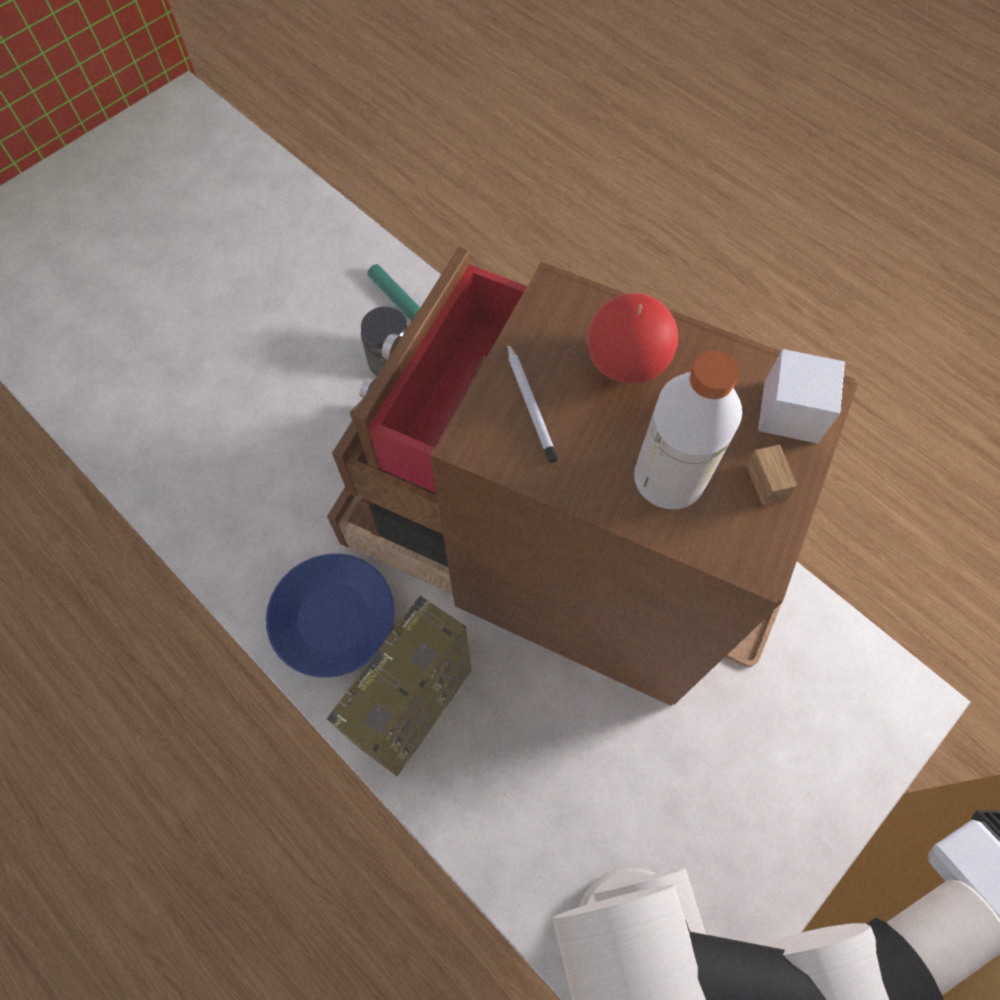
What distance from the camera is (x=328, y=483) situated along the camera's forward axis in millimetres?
1168

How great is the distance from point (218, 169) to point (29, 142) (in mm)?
310

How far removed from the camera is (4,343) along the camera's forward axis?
1265 mm

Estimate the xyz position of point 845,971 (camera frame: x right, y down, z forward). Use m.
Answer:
(0.256, 0.349, 0.611)

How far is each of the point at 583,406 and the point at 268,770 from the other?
1.320m

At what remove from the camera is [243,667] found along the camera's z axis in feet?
5.956

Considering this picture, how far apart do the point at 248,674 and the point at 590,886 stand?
1083 mm

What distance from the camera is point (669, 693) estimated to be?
0.996m

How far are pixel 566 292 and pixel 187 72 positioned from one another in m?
1.138

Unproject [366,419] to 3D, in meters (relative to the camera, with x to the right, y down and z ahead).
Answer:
(-0.117, -0.071, 0.727)

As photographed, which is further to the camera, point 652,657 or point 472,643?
point 472,643

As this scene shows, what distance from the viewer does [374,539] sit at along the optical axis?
104.0 cm

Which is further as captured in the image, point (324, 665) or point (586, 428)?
point (324, 665)

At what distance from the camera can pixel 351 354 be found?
1258 mm

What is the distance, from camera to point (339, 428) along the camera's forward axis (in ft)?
3.954

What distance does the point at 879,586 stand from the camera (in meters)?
1.896
